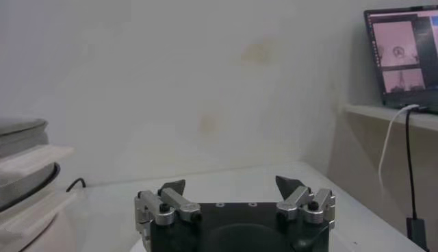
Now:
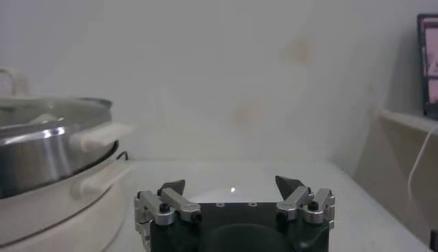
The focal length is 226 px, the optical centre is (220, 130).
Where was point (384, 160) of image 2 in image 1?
[354, 154]
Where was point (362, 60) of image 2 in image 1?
[320, 58]
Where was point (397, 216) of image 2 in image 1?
[373, 208]
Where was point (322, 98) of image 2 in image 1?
[287, 99]
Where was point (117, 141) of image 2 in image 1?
[57, 166]
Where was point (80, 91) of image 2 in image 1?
[19, 115]
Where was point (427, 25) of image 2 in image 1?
[373, 20]
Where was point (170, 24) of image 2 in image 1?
[119, 33]
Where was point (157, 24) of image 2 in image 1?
[105, 35]
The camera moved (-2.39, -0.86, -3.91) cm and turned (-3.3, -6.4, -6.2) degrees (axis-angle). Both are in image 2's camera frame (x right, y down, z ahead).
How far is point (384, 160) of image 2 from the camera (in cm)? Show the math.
Match in image 1: (354, 154)
Lens distortion: small
Corrected for the turn = (354, 154) rotated by (3.3, 6.4, 6.2) degrees = (387, 159)
Parallax in x = 387 - 384 = 3 px, too small to triangulate
Estimated depth ~ 70.0 cm
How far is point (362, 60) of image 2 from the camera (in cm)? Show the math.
Match in image 1: (320, 58)
Lens distortion: small
Corrected for the turn = (320, 58) rotated by (3.3, 6.4, 6.2) degrees = (363, 52)
Parallax in y = 52 - 60 = -8 px, too small to triangulate
Estimated depth ~ 61.9 cm
